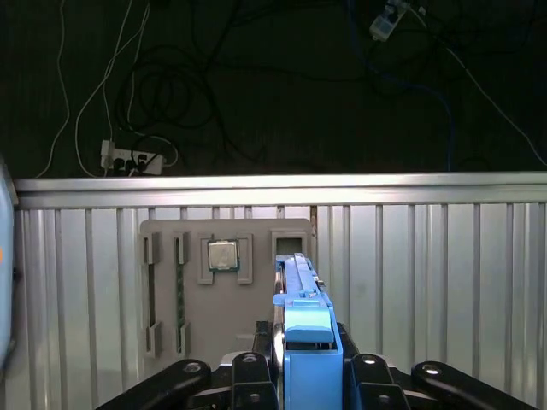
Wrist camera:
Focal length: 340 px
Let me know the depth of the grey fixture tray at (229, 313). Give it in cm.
41.0 cm or so.
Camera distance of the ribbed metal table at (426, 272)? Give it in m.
Approximately 0.413 m.
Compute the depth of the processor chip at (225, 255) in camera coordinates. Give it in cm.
Around 39.5 cm.
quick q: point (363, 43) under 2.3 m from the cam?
Yes
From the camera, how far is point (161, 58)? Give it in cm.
Close to 122.8 cm.
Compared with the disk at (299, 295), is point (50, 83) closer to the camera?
No
